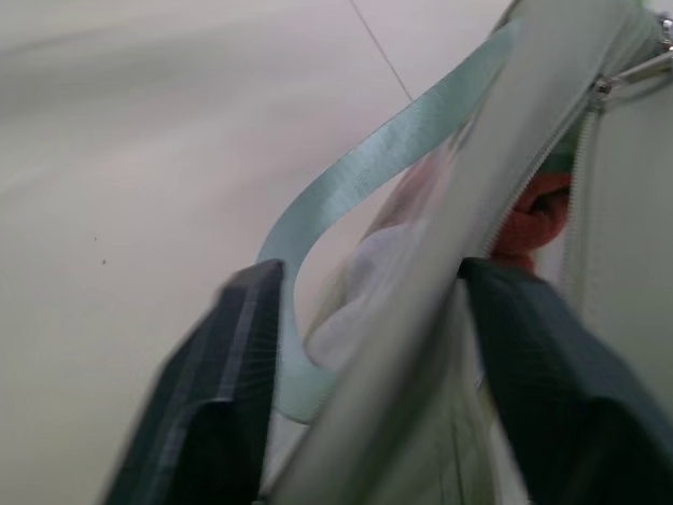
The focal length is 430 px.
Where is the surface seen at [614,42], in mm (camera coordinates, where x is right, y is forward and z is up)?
(71, 109, 54)

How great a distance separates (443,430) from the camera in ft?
0.28

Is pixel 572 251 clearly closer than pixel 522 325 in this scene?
No

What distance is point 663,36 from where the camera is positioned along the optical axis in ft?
0.36

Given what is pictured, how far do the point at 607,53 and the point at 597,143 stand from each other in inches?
0.97

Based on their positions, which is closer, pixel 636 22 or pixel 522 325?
pixel 522 325

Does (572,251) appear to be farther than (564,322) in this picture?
Yes

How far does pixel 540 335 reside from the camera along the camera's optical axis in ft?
0.22

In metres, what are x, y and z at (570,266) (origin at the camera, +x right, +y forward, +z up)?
(0.053, 0.097, -0.003)

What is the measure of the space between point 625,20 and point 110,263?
234mm

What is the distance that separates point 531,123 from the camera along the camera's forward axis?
0.325 ft

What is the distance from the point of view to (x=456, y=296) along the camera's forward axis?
9.3cm

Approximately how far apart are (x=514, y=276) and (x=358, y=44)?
1.114ft

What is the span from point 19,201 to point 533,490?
0.27 m

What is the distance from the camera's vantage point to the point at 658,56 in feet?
0.36

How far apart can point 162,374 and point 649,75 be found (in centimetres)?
13.4

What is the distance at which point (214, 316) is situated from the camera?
0.07 metres

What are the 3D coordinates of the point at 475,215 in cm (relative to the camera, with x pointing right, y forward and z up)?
(3.1, 9.5, 0.8)

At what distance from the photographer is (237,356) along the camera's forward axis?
64mm

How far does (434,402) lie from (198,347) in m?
0.05

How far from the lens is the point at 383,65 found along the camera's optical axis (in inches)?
14.19
